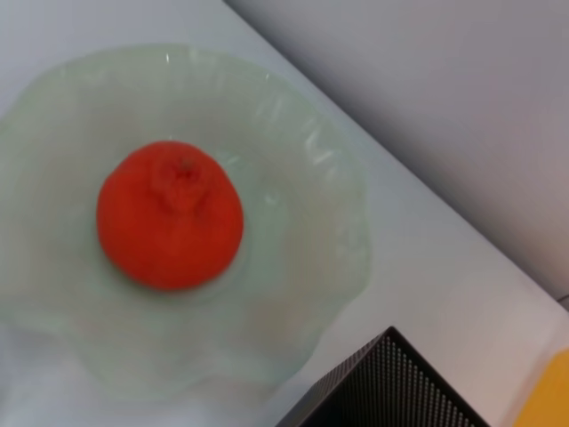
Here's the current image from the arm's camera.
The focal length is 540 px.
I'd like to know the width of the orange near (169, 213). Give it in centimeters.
8 cm
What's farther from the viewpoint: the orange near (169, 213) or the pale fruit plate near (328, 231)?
The pale fruit plate
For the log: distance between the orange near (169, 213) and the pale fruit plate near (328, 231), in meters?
0.11 m
